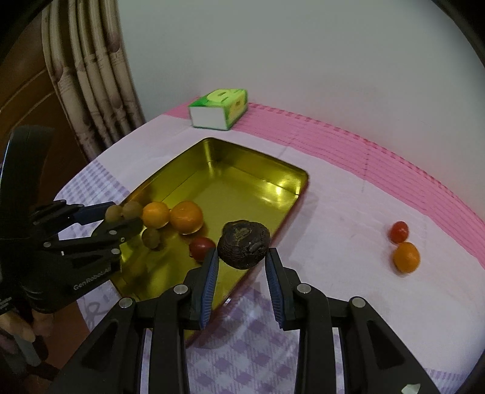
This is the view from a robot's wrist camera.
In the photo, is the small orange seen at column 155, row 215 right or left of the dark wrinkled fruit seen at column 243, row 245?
left

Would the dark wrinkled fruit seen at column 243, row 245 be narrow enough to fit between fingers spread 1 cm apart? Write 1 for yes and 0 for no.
0

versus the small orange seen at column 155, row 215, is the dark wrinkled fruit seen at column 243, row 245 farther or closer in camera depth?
closer

